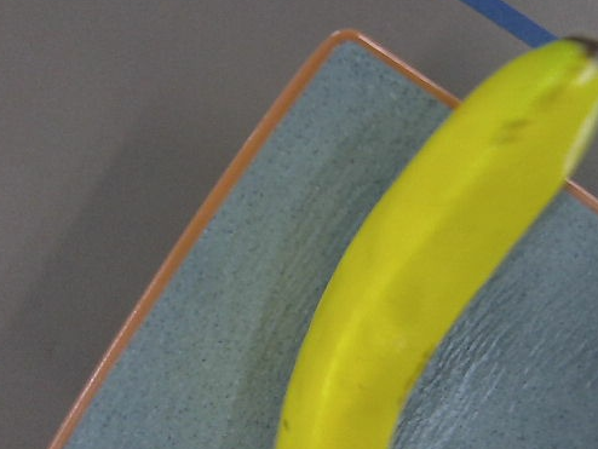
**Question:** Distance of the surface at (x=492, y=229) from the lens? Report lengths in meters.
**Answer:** 0.173

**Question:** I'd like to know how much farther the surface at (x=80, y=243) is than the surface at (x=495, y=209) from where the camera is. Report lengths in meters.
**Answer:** 0.067

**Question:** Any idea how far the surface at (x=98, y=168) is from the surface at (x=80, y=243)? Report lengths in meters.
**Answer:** 0.032

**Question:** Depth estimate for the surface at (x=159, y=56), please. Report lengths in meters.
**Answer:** 0.232

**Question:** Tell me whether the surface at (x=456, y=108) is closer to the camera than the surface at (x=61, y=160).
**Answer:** Yes.

